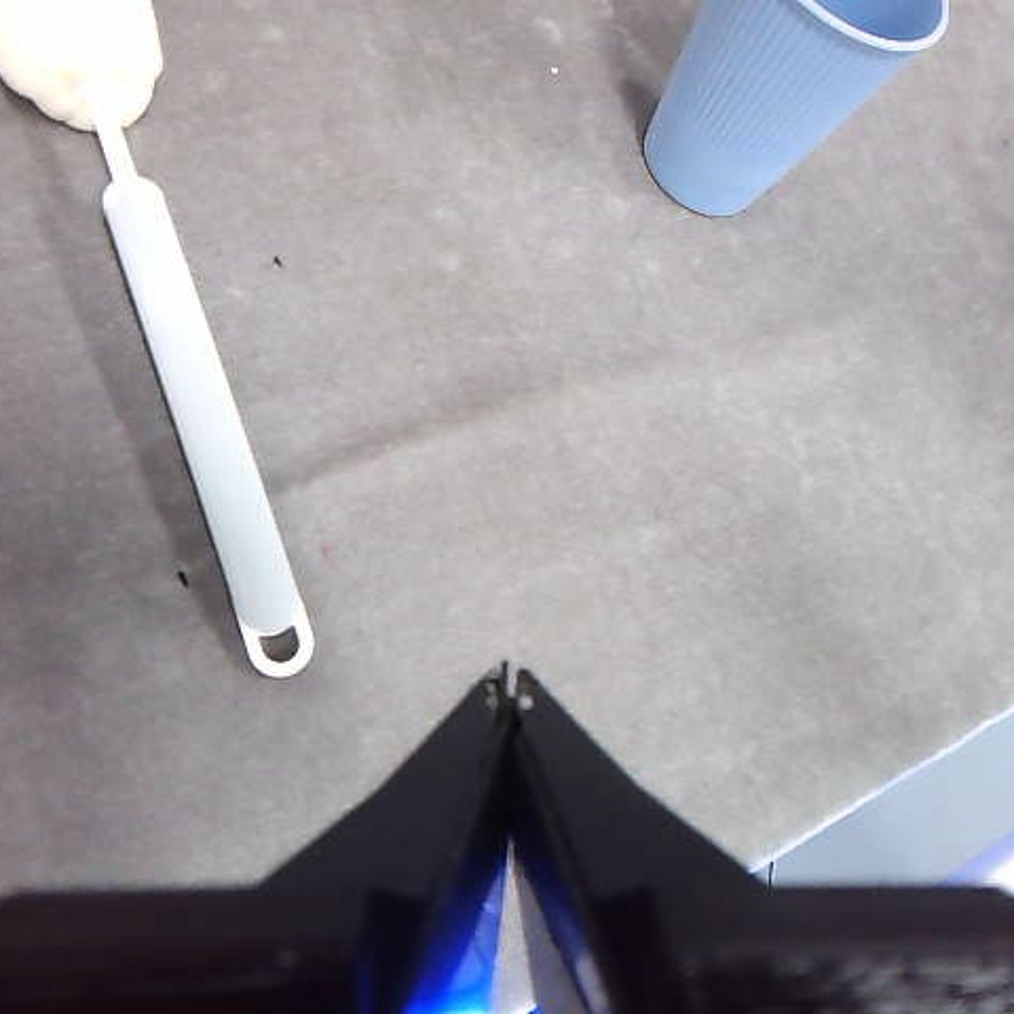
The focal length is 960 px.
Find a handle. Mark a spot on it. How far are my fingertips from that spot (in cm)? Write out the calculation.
Where the fingertips would meet: at (507, 702), depth ≈ 13.3 cm
Handle: at (273, 622), depth ≈ 28.3 cm
Forward = object depth - fingertip depth = 28.3 - 13.3 = 15.0 cm
Right of the fingertips ≈ -6.9 cm
Down from the fingertips ≈ 0.7 cm
Straight-line distance = sqrt(forward^2 + right^2 + down^2) = sqrt(15.0^2 + (-6.9)^2 + 0.7^2) = 16.5 cm
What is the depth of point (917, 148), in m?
0.493
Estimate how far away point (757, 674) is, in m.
0.341
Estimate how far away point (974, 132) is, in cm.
51.5
